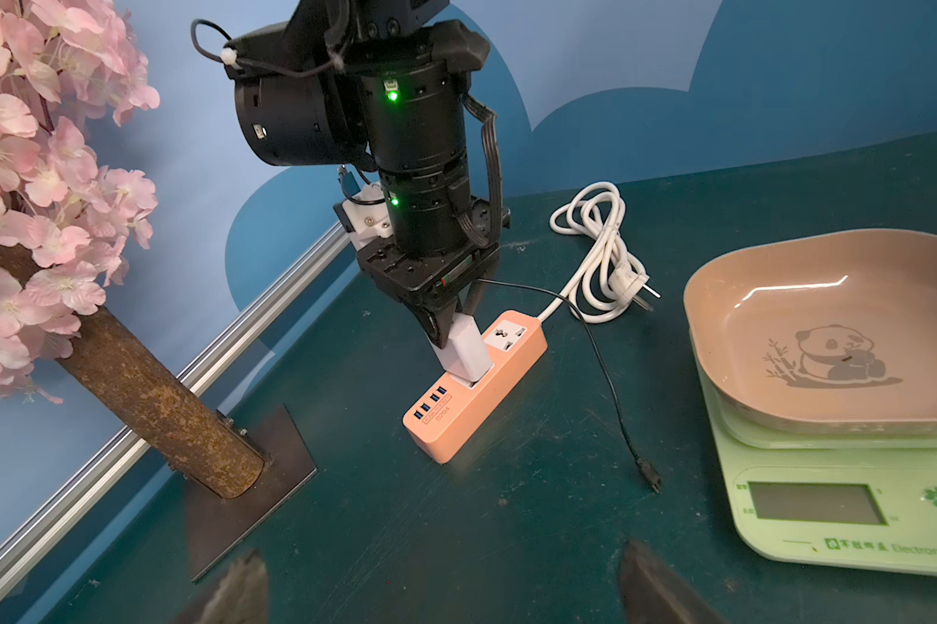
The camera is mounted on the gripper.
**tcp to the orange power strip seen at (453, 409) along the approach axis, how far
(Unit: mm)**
214 millimeters

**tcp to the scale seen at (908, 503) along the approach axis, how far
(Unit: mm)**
79 millimeters

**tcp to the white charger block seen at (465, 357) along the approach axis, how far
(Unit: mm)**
227 millimeters

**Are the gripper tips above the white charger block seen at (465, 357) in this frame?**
No

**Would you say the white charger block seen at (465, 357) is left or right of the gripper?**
Right

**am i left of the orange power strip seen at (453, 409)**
Yes

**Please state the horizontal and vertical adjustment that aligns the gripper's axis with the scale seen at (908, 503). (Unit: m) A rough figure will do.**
0.24 meters right, 0.08 meters down

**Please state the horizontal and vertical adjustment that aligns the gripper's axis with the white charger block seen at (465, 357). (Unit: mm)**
22 millimeters right, 88 millimeters down

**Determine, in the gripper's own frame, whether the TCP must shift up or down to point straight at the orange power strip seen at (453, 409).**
Down

